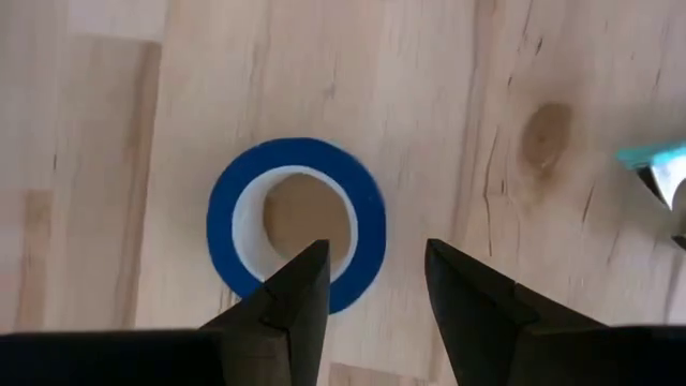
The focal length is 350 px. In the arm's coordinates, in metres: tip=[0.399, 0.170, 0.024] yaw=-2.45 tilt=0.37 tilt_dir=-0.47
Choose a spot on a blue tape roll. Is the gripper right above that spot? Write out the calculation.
Blue tape roll: at (308, 153)
Where the gripper would land: (384, 250)
Gap right in the picture ≈ -0.025 m
Gap up in the picture ≈ 0.031 m
Picture right, in the arm's axes = (cos(yaw), sin(yaw)) = (cos(-2.45), sin(-2.45)) = (-0.770, -0.638)
Picture up, in the arm's axes = (-sin(yaw), cos(yaw)) = (0.638, -0.770)
Move = gap right × picture right + gap up × picture up = -0.025 × (-0.770, -0.638) + 0.031 × (0.638, -0.770) = (0.039, -0.008) m
Goal = tip + move = (0.399, 0.170) + (0.039, -0.008) = (0.438, 0.162) m
Length of the move = √(0.039² + (-0.008)²) = 0.040 m
Lined up (within 0.02 m)? 0.040 ≥ 0.02, so no
